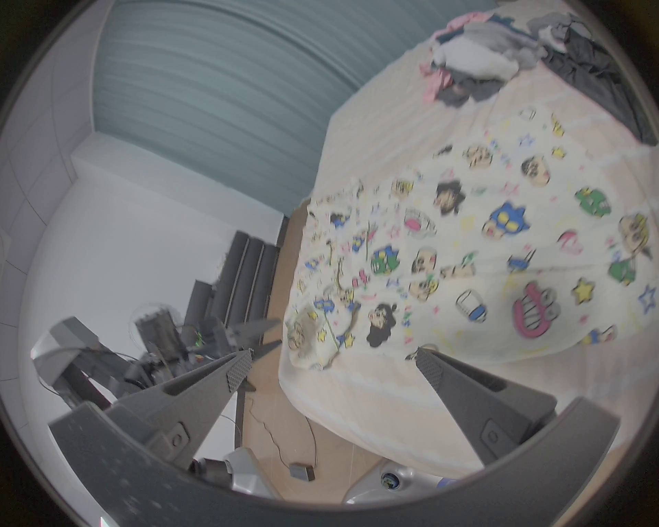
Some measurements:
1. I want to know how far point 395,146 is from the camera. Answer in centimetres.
36.4
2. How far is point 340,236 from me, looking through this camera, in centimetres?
38.4
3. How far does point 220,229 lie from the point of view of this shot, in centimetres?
169.6
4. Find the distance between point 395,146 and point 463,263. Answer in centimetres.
33.7
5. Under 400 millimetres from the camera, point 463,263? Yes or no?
yes
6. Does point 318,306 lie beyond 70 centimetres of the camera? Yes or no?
no
